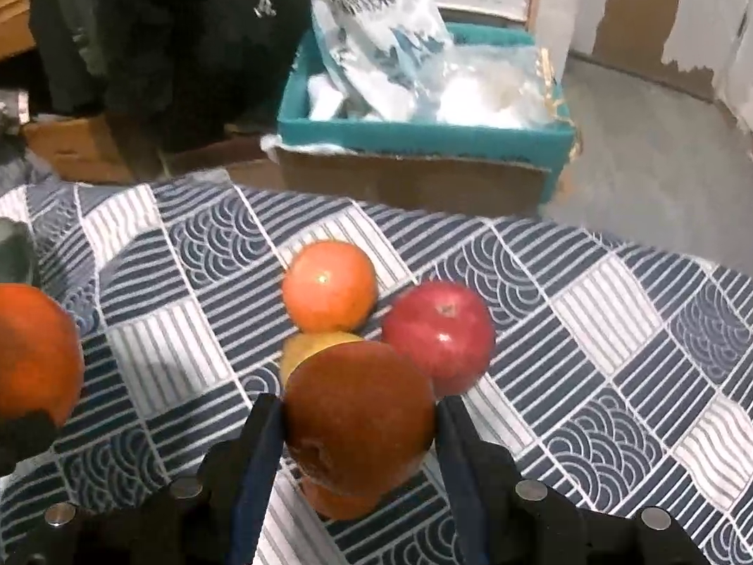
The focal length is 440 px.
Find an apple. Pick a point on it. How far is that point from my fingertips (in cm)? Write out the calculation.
Where the fingertips would meet: at (362, 418), depth ≈ 12.9 cm
Apple: at (441, 324), depth ≈ 23.8 cm
Ahead = object depth - fingertip depth = 23.8 - 12.9 = 10.9 cm
Right of the fingertips ≈ 4.5 cm
Down from the fingertips ≈ -2.2 cm
Distance = √(ahead² + right² + down²) = √(10.9² + 4.5² + (-2.2)²) = 12.0 cm
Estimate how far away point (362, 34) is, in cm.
45.1
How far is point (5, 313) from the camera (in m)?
0.12
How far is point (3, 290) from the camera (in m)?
0.12
